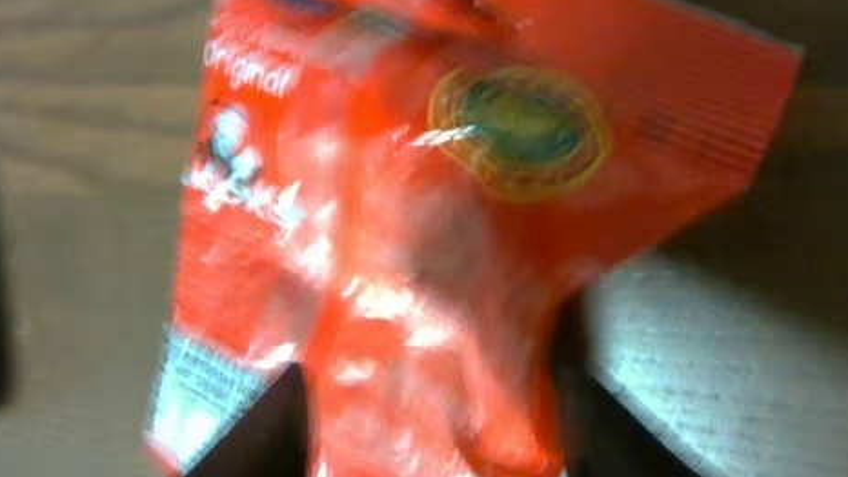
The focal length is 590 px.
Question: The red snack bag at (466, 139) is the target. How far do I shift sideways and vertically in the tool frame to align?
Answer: 8 mm to the right and 39 mm up.

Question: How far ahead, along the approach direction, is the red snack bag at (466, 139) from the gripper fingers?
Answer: 19 mm.

